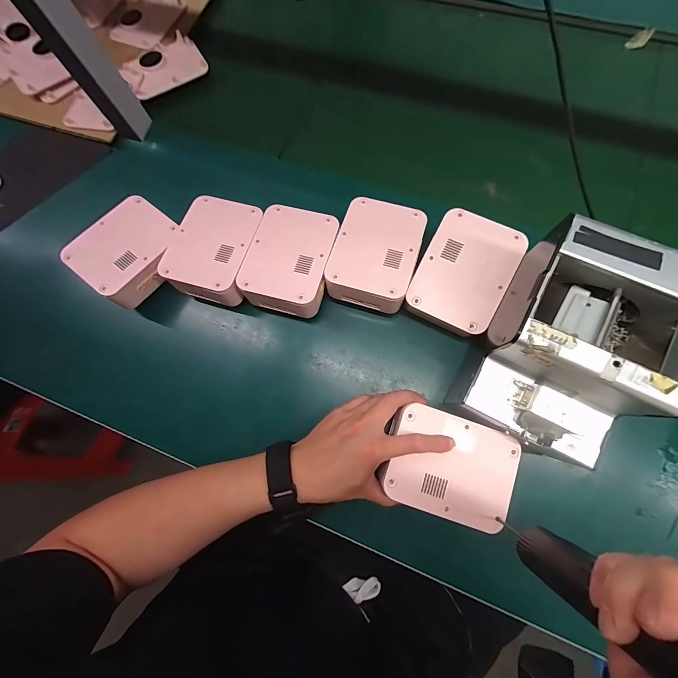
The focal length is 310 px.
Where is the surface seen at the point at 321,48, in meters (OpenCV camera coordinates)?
(-0.039, -0.663, 0.716)

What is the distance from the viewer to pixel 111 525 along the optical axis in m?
0.298

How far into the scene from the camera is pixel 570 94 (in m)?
0.567

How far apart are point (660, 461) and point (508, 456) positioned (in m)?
0.183

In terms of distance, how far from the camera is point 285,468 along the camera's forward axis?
30.9 cm

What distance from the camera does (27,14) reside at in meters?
0.344

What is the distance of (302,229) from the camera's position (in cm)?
39.0

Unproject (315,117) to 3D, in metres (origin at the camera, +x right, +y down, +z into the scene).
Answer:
(-0.033, -0.315, 0.447)

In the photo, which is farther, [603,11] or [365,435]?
[603,11]

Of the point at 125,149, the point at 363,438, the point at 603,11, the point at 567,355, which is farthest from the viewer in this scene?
the point at 603,11

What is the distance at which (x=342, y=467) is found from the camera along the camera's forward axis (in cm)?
29.4

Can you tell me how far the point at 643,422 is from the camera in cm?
35.7

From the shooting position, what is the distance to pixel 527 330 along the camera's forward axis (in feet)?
0.811

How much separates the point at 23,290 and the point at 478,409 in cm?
102.7

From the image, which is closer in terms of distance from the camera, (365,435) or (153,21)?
(365,435)

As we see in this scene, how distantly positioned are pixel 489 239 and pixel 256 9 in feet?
2.209

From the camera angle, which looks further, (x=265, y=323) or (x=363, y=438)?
(x=265, y=323)

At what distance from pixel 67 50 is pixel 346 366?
50.8 cm

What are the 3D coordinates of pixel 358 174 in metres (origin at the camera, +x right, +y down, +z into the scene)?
(0.032, -0.269, 0.513)

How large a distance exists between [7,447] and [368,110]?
1.047 metres

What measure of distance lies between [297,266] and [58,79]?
59.6 centimetres

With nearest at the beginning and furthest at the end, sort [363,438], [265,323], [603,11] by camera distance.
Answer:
1. [363,438]
2. [265,323]
3. [603,11]

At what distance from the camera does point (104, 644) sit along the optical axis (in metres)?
0.301
